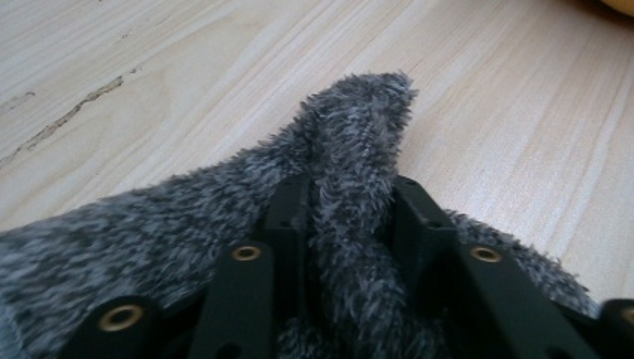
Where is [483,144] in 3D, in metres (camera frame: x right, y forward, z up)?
(0.067, 0.130, 0.014)

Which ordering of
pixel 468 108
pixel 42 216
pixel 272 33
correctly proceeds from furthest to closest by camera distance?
pixel 272 33 > pixel 468 108 > pixel 42 216

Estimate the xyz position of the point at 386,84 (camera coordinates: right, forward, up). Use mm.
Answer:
(21, 99, 29)

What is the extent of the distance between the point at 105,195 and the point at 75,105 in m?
0.049

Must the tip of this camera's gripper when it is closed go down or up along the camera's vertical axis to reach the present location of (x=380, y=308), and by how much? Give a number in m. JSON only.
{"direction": "down", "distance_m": 0.018}

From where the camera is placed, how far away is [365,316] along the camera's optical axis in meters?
0.063

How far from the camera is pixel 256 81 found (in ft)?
0.476

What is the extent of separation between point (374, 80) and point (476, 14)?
0.348 feet

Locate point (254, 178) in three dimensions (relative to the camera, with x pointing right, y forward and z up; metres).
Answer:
(-0.017, 0.088, 0.000)

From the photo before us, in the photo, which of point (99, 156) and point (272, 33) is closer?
point (99, 156)

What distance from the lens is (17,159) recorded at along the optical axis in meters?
0.127

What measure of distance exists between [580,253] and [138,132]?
0.171 m

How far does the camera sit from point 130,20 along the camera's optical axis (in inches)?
6.44

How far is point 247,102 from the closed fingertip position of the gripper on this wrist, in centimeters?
6.2

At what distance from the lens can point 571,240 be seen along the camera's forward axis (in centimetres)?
11.2

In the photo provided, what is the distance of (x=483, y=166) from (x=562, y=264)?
0.042 m

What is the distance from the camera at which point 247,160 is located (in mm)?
94

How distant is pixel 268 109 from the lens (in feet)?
0.452

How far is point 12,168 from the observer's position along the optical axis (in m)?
0.125

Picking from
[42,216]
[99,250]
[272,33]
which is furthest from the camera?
[272,33]

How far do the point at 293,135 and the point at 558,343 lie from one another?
76mm

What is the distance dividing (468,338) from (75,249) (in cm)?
8.6

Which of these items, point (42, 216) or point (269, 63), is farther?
point (269, 63)

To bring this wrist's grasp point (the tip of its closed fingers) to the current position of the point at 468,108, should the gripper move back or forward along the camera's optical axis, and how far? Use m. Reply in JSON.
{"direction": "forward", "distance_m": 0.024}

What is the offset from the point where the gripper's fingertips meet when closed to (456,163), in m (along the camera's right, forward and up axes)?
(0.045, 0.012, 0.014)

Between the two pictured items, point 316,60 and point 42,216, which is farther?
point 316,60

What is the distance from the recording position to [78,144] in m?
0.130
